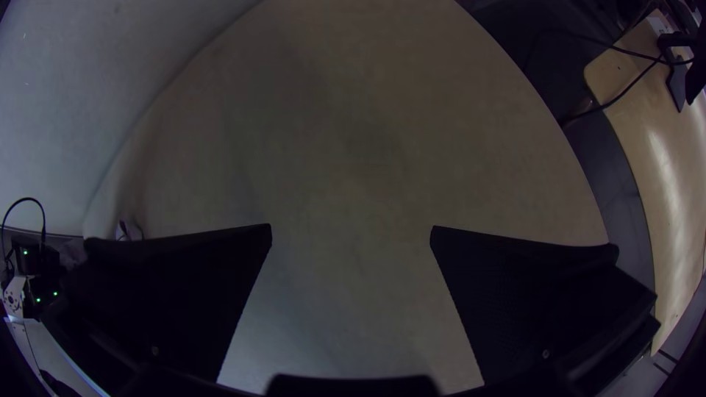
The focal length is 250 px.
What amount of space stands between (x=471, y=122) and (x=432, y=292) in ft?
0.533

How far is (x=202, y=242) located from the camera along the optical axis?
0.201 feet

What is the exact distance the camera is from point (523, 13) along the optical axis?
381 mm

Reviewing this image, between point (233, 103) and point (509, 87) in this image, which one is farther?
point (233, 103)

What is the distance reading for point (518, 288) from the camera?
0.050 meters

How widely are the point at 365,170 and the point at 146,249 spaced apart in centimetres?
20.6

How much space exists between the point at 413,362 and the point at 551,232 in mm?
186

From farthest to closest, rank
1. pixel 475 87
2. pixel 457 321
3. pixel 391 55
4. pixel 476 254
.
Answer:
pixel 391 55 > pixel 475 87 > pixel 457 321 > pixel 476 254

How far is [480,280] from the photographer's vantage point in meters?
0.068

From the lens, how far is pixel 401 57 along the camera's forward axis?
9.75 inches

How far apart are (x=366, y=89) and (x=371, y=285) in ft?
0.640

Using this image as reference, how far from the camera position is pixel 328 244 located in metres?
0.238

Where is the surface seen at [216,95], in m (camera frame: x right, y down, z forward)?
(-0.194, -0.105, 0.316)

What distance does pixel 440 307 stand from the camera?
0.199 meters

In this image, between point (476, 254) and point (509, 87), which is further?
point (509, 87)

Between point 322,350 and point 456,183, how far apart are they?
222mm

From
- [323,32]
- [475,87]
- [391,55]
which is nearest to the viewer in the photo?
[475,87]

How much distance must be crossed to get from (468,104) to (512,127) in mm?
50

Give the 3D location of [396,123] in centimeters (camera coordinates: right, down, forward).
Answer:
(4.3, -4.3, 23.8)

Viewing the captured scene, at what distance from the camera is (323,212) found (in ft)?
0.801

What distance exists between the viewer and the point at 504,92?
0.211 meters

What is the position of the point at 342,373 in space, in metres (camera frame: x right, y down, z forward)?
(-0.010, 0.225, 0.209)

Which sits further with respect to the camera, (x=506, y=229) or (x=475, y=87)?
(x=475, y=87)
